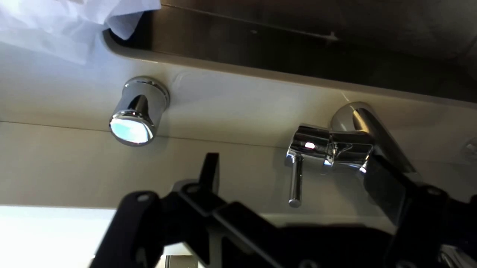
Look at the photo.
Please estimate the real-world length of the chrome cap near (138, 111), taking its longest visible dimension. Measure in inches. Estimated 2.8in.
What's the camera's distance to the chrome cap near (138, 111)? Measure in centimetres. I'd estimate 24.4cm.
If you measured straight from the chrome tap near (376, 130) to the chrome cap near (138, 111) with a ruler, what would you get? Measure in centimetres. About 24.4cm.
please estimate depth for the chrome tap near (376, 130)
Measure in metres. Its depth is about 0.295m.
